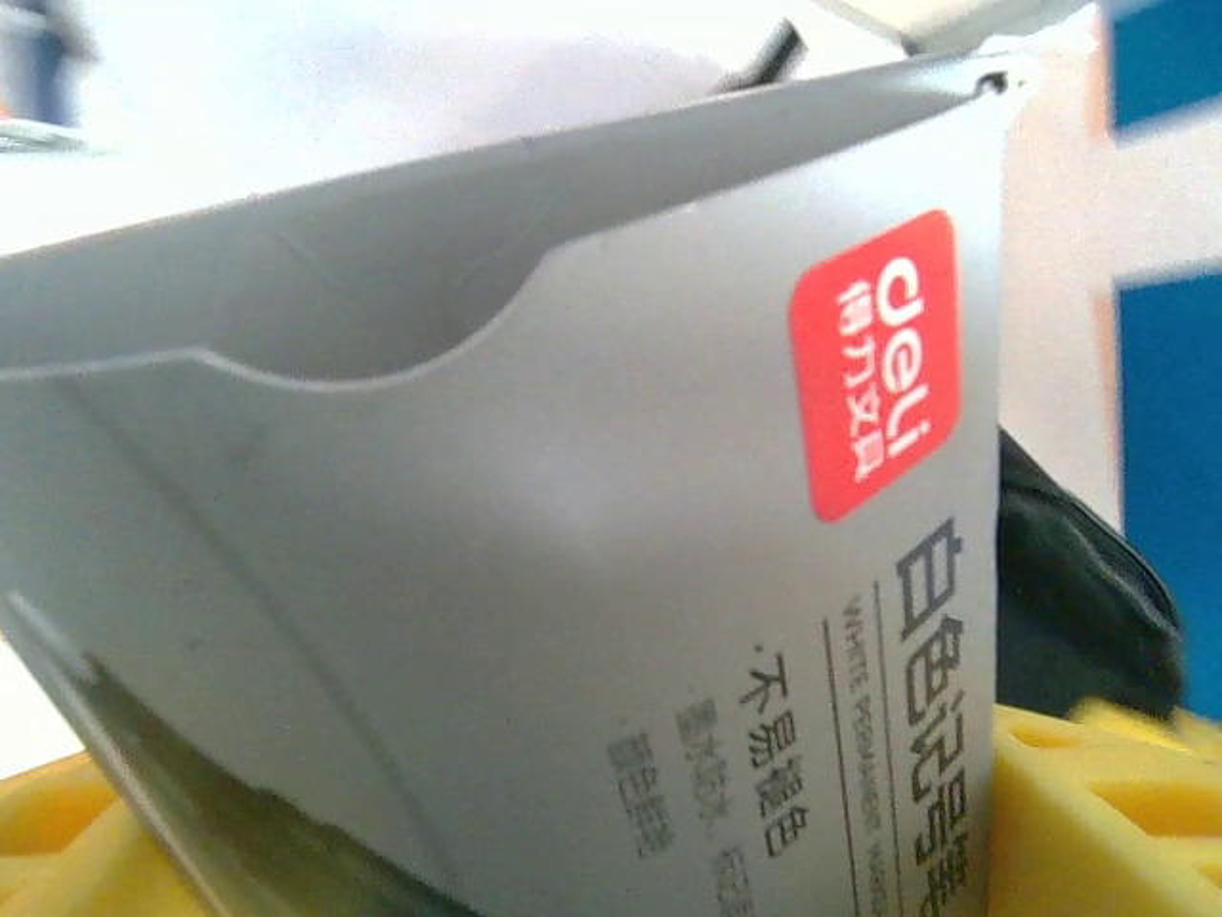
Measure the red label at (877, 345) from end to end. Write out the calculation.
True size ≈ 2.0 cm
Edge pixels: (869, 241), (889, 484)
Size in the image = √((889 − 869)² + (484 − 241)²) = 244 px
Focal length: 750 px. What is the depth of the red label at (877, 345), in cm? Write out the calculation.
Depth = focal length × true size ÷ size in the image = 750 × 2.0 ÷ 244 = 6.1 cm
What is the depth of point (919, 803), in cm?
7.2
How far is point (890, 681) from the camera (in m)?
0.067
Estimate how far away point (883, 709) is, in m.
0.067
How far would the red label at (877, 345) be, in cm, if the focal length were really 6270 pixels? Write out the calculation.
Depth = focal length × true size ÷ size in the image = 6270 × 2.0 ÷ 244 = 51.4 cm
